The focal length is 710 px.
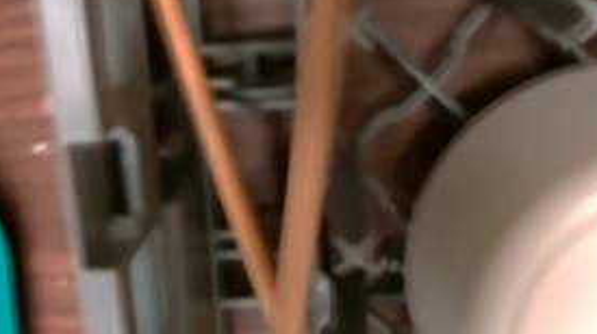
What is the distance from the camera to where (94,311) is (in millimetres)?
161

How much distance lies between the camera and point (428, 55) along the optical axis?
23.7cm

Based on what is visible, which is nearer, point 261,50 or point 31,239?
point 261,50

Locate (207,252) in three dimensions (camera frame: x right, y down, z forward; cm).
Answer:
(-3.0, 2.8, 23.7)

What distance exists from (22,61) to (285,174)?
101 mm

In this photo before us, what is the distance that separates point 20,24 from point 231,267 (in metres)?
0.113

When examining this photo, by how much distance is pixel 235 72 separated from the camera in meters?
0.233

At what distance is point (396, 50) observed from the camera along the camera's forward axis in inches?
9.23

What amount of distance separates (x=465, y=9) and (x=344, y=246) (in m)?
0.092

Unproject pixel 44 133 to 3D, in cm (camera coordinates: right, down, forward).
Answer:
(-9.2, -1.2, 25.5)

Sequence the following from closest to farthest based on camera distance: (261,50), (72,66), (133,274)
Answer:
(72,66)
(133,274)
(261,50)

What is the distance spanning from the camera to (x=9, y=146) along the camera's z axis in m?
0.257

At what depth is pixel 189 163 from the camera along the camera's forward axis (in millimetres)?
221

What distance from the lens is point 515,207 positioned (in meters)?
0.163

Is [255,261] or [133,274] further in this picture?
[255,261]

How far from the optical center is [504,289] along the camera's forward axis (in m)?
0.162

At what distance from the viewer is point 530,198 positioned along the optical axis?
0.528 feet

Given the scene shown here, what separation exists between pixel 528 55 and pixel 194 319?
139mm

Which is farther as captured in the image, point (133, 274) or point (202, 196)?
point (202, 196)

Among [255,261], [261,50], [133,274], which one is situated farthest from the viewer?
[261,50]

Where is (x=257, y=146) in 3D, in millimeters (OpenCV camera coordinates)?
(-14, -7, 245)

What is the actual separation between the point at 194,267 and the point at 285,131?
57 millimetres
